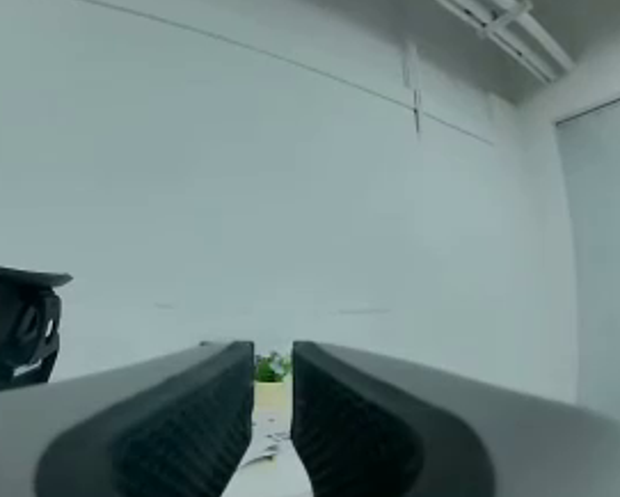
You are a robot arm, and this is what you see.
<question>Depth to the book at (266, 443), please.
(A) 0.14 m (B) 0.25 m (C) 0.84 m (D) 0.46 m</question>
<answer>C</answer>
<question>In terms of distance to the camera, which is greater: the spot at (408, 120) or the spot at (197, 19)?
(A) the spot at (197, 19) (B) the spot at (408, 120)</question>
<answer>B</answer>
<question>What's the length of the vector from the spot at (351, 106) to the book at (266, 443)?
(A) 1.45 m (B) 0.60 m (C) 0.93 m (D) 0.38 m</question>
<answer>A</answer>
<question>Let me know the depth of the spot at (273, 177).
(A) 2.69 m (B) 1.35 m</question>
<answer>B</answer>
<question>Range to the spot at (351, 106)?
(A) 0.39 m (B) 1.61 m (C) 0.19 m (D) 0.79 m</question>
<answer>B</answer>
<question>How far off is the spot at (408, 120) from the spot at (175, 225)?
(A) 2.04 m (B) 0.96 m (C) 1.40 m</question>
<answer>C</answer>
